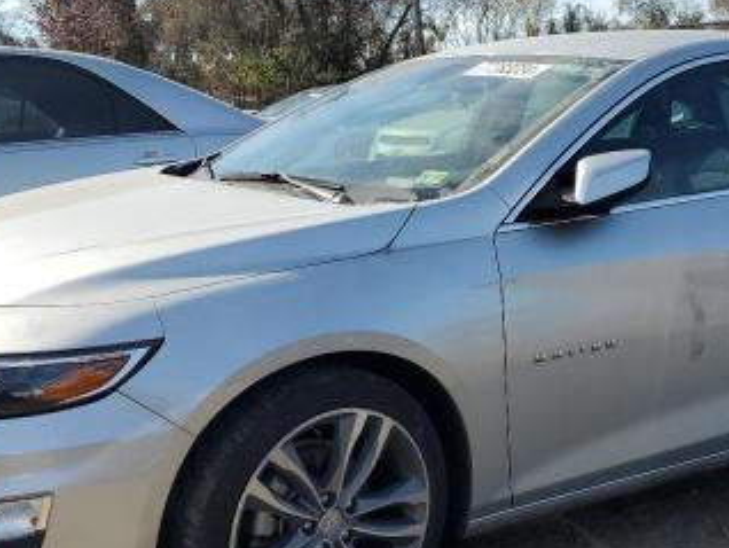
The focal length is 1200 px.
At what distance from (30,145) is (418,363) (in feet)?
12.4

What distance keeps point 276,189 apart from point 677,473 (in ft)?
4.94

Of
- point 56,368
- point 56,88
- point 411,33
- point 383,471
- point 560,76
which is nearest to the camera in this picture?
point 56,368

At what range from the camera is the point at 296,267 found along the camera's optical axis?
9.67ft

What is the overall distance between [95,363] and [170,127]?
4.08m

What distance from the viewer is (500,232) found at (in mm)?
3218

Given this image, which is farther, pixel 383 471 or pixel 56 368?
pixel 383 471

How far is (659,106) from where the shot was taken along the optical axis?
3644 mm

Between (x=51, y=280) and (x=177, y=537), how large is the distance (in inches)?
26.2

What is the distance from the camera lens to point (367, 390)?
2.97m

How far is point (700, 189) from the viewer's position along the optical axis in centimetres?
364

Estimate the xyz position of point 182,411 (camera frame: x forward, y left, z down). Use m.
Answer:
(2.71, 0.41, 0.31)

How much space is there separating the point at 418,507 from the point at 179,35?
117 ft

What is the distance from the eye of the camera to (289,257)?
117 inches

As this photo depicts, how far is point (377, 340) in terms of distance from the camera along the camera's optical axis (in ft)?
9.69

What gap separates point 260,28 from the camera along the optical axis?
3594cm

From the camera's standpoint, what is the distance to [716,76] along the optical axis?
382 cm

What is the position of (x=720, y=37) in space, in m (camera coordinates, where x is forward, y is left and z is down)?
(3.98, -1.20, -0.79)

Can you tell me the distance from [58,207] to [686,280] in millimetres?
1877

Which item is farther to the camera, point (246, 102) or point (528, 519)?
point (246, 102)

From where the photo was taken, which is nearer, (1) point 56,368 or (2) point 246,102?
(1) point 56,368

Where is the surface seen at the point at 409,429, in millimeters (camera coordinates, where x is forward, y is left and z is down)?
(3053, -115, 399)

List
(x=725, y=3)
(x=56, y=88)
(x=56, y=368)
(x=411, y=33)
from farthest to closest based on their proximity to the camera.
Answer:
(x=725, y=3) > (x=411, y=33) > (x=56, y=88) > (x=56, y=368)
